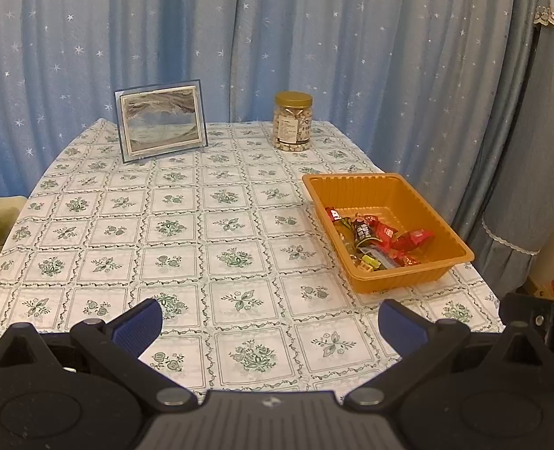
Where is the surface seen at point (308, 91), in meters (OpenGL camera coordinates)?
(0.106, 0.442, -1.036)

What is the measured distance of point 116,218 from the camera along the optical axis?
1.834ft

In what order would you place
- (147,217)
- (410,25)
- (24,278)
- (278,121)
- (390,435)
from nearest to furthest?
(390,435) → (24,278) → (147,217) → (278,121) → (410,25)

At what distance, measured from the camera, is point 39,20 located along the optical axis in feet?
2.19

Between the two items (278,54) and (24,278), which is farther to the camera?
(278,54)

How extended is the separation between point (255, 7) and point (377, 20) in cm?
44.3

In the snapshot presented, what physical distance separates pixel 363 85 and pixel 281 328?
100.8 centimetres

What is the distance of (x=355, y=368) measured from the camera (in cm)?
36.4

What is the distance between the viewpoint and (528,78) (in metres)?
1.03

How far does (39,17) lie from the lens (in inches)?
26.10

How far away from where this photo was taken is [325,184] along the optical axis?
61.5cm

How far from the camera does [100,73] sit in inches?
32.99

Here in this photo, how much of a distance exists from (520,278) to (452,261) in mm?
1335

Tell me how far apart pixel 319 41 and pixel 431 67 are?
1.613ft

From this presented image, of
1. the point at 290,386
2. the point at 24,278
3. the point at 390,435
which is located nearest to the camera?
the point at 390,435

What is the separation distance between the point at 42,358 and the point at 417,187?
5.399 ft

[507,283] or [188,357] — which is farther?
[507,283]

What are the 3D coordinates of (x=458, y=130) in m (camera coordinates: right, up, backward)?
(0.824, 0.423, -1.294)

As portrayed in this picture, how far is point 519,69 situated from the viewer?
3.375 ft

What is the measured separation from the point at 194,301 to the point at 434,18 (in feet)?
4.03

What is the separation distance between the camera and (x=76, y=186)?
62.9 centimetres

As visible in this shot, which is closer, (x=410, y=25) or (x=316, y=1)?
(x=316, y=1)

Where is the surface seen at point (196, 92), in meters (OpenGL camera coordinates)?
(-0.199, 0.328, -0.758)
